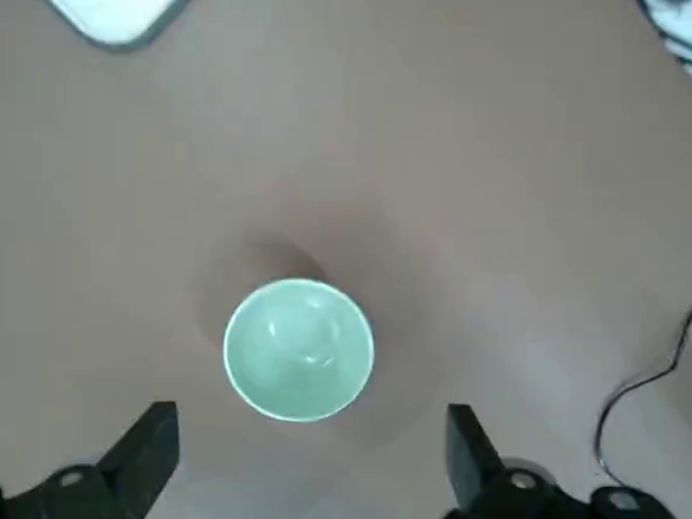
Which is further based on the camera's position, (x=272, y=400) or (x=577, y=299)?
(x=577, y=299)

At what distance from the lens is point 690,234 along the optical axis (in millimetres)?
434

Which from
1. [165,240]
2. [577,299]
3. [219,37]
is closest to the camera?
[219,37]

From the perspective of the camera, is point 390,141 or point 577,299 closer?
point 390,141

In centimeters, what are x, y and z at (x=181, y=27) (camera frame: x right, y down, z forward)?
(-13.6, -19.1, 37.5)

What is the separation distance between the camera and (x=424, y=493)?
1.515ft

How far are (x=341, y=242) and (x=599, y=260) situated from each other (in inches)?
9.59

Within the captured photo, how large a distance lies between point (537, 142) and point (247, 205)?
26.3 cm

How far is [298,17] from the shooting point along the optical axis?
37.9 cm

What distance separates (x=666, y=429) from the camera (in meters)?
0.47

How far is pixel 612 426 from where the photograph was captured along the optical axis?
46.3 cm

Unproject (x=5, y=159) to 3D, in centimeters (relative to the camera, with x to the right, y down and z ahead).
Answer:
(-28.9, -8.5, 38.2)

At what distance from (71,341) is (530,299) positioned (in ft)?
1.40

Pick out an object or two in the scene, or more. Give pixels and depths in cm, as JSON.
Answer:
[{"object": "small green bowl", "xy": [299, 350], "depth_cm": 41.7}]

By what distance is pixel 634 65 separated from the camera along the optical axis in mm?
404

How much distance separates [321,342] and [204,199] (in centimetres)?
16.4

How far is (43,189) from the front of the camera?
38.8 centimetres

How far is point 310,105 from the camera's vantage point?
15.43 inches
